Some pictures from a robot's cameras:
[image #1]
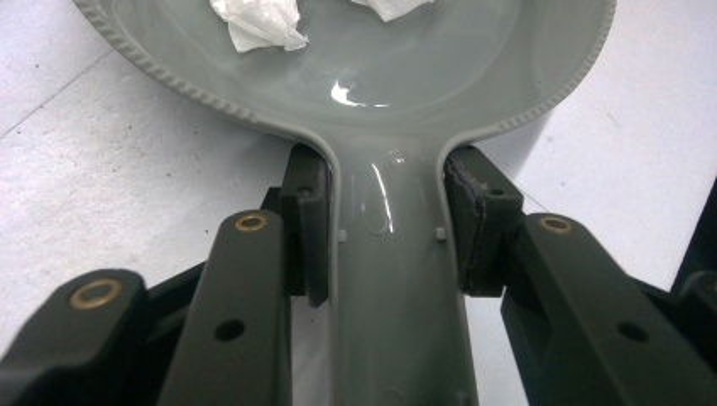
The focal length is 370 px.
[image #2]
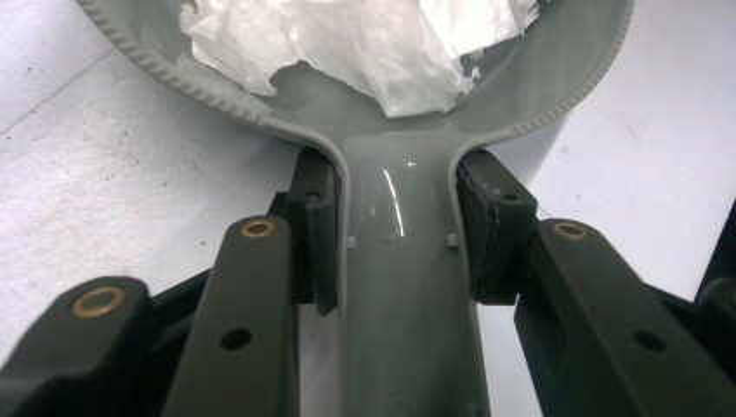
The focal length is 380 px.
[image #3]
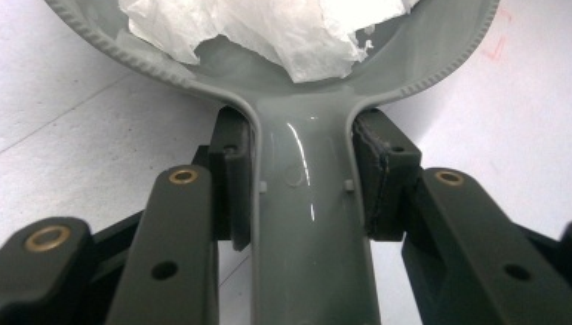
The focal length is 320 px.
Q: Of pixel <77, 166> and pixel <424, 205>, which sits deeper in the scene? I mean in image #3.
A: pixel <77, 166>
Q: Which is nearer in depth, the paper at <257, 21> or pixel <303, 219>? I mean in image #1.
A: The nearer one is pixel <303, 219>.
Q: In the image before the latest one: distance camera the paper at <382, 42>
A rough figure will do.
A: About 10 cm.
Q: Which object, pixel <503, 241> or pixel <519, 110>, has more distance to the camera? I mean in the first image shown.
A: I'd go with pixel <519, 110>.
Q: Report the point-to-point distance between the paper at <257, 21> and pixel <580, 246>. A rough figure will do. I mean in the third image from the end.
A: It comes to 10 cm.
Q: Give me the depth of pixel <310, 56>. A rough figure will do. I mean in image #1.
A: It's roughly 11 cm from the lens.
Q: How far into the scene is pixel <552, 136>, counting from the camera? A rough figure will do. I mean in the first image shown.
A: About 13 cm.
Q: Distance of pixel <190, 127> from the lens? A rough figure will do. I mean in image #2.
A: 11 cm or so.
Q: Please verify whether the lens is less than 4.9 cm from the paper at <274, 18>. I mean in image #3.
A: No.
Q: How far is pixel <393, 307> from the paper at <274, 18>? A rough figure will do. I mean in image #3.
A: About 11 cm.
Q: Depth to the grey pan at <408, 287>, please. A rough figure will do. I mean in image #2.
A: That's 8 cm.
